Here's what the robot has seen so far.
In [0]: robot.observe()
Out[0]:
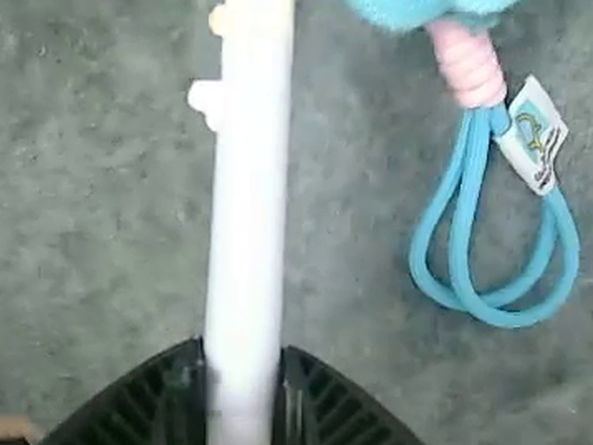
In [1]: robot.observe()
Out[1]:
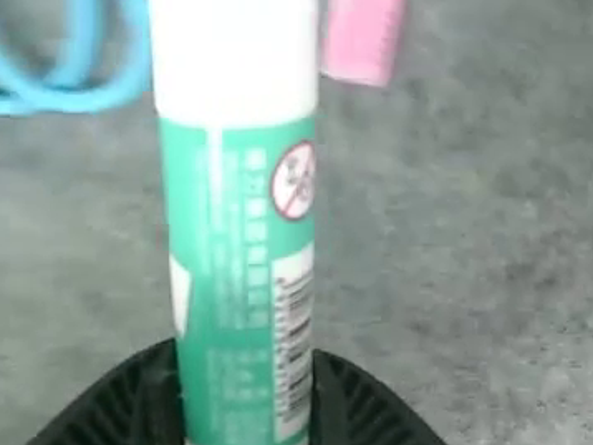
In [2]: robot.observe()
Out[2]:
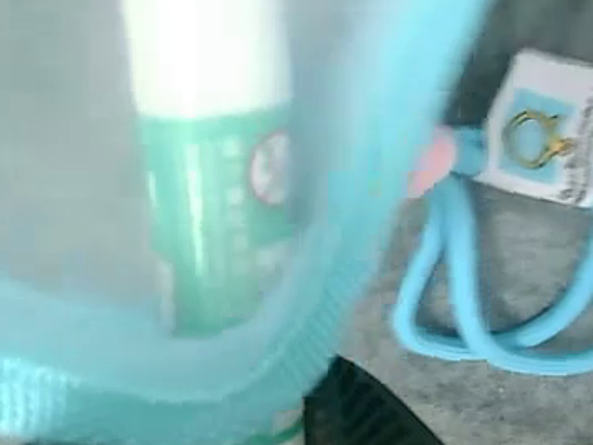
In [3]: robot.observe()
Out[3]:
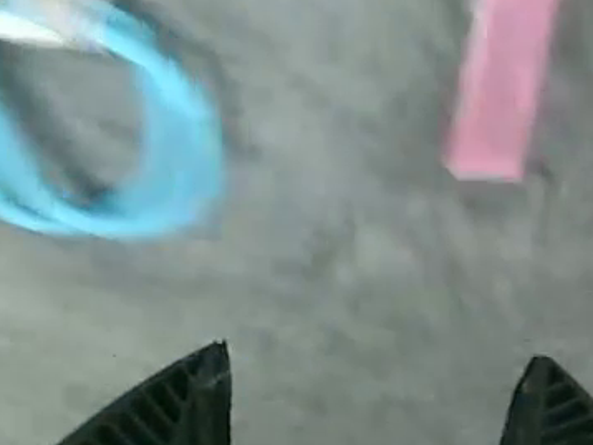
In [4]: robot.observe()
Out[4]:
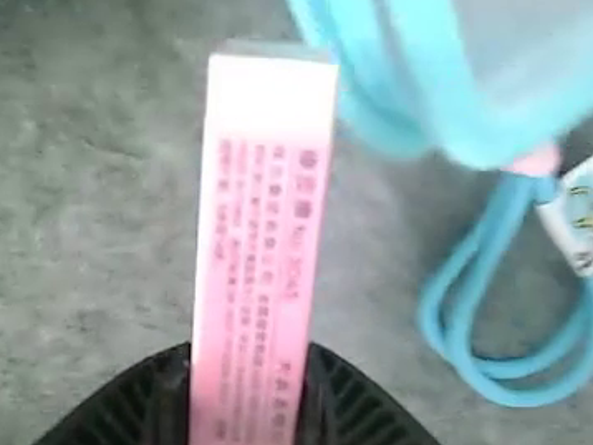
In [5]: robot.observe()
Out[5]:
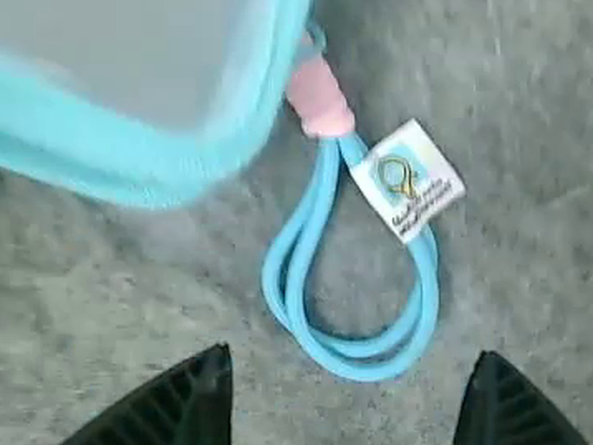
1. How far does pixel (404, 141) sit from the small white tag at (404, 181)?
Somewhere around 0.013 metres.
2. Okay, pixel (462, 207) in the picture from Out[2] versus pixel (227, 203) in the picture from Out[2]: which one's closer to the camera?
Going with pixel (227, 203) in the picture from Out[2].
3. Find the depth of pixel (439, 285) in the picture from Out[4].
0.228 metres from the camera.
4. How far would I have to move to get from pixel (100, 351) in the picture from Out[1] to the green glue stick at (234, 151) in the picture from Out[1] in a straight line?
approx 0.160 metres
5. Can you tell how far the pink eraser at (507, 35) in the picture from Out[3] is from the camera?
The depth is 0.171 metres.
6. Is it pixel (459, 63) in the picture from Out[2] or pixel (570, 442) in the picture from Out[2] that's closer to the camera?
Pixel (459, 63) in the picture from Out[2], it seems.
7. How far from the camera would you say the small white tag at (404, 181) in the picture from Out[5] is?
That's 0.240 metres.
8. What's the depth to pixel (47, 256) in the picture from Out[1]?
0.231 metres, roughly.
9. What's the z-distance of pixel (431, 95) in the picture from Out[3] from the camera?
It's 0.190 metres away.
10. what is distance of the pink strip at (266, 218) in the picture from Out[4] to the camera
Looks like 0.110 metres.
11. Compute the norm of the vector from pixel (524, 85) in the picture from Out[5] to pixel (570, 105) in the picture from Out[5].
Close to 0.017 metres.
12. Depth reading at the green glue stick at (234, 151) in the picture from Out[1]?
Looks like 0.100 metres.
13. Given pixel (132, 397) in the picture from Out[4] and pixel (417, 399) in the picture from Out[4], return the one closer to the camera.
Should be pixel (132, 397) in the picture from Out[4].
